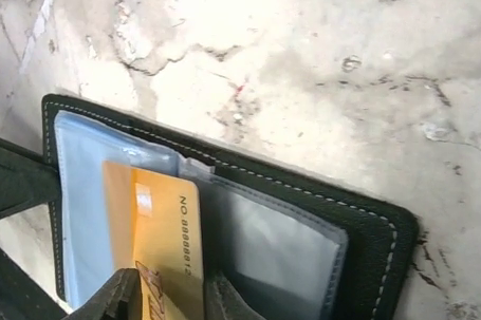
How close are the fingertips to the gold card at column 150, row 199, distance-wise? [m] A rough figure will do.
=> About 0.03 m.
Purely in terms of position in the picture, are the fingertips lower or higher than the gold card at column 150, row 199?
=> Lower.
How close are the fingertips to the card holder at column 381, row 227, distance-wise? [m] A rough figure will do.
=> About 0.07 m.
